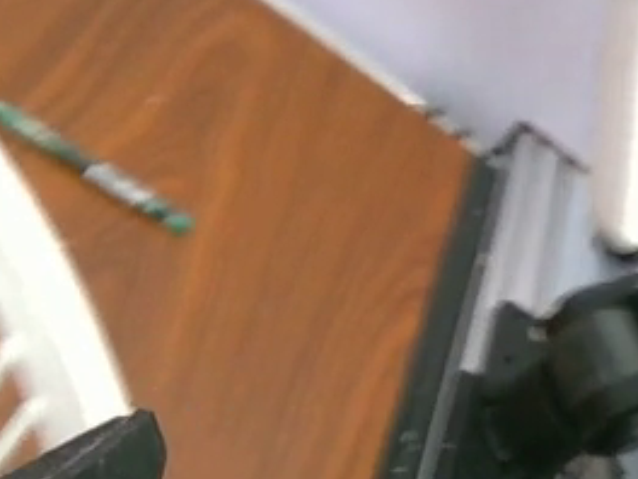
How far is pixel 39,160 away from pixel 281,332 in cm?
15.8 cm
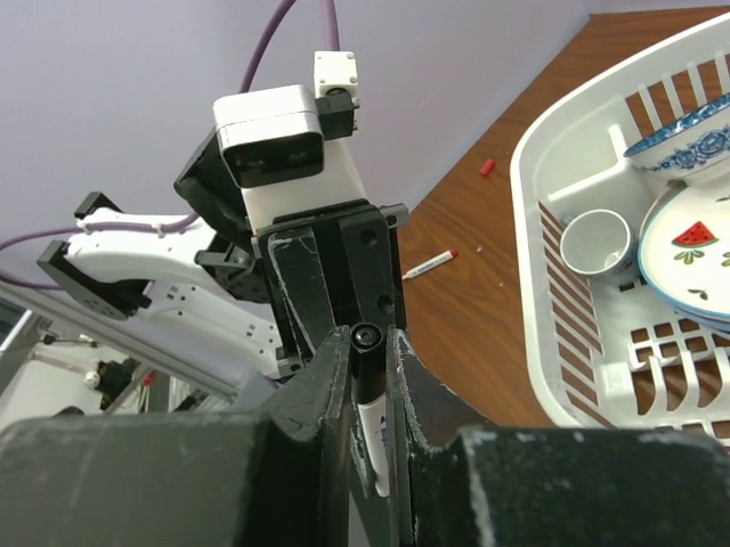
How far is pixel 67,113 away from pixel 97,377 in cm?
110.1 cm
